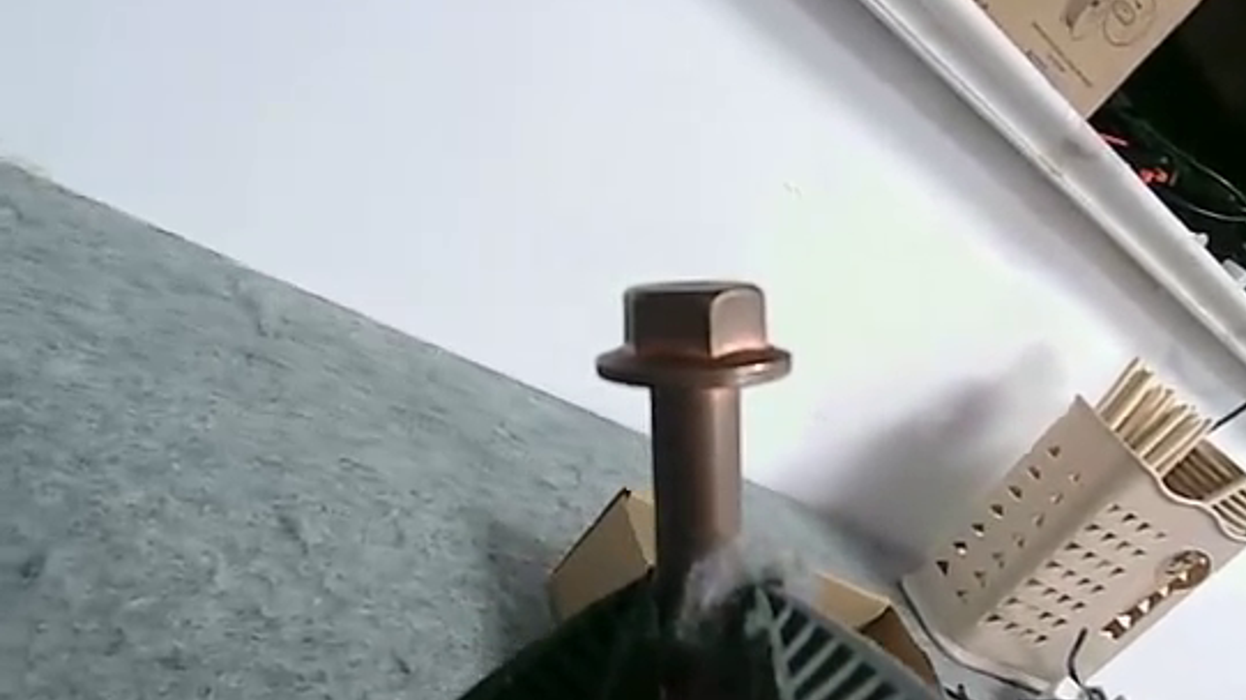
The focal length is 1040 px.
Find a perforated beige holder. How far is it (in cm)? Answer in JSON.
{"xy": [1106, 526], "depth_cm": 57.9}
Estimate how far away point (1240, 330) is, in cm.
67.1
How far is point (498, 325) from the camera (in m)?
0.491
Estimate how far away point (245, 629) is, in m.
0.275
